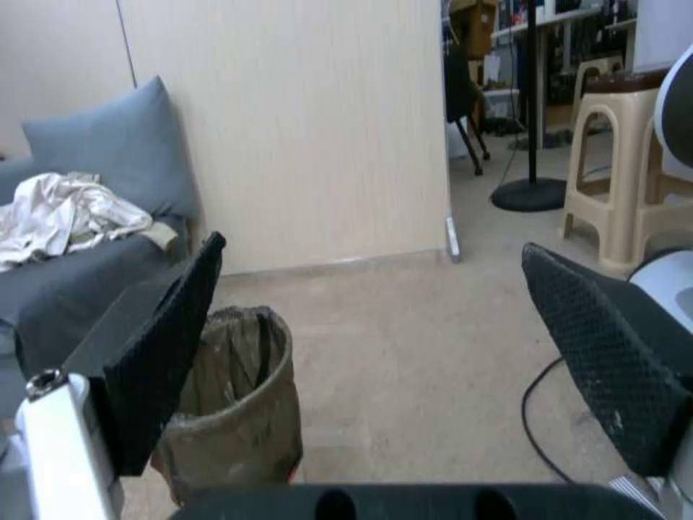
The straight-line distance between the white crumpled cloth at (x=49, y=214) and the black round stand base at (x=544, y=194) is 212.3 cm.
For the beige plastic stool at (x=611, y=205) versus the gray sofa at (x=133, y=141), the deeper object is the gray sofa.
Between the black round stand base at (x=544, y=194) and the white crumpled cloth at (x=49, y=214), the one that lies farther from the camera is the black round stand base.
